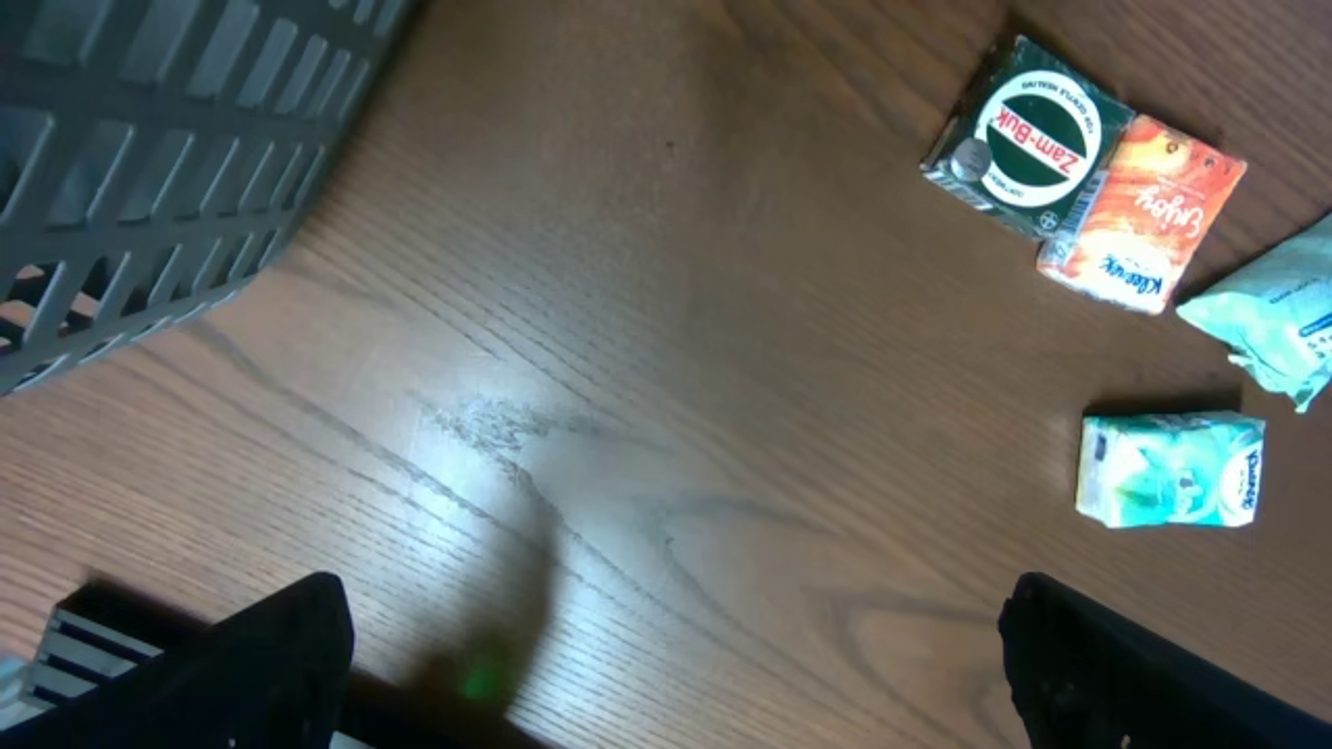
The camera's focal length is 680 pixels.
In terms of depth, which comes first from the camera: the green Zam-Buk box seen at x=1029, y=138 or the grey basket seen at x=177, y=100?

Pretty sure it's the grey basket.

